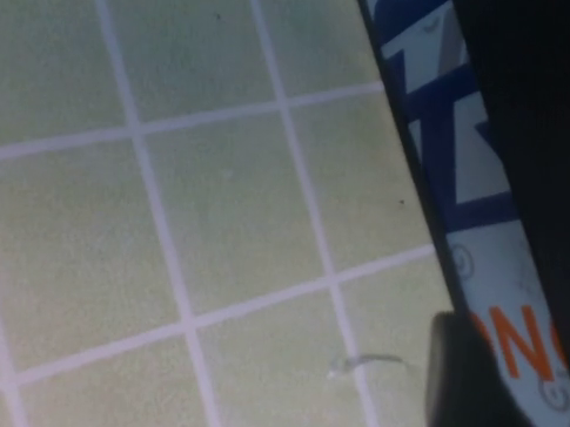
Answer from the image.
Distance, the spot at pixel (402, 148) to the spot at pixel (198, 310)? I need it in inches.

About 3 in

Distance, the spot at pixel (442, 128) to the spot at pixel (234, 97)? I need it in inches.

About 2 in

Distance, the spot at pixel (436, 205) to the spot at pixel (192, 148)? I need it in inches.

About 3 in

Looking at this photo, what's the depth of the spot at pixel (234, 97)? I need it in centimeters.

About 18 cm

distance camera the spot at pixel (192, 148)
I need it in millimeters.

About 177 mm

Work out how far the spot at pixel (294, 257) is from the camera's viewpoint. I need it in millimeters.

About 183 mm

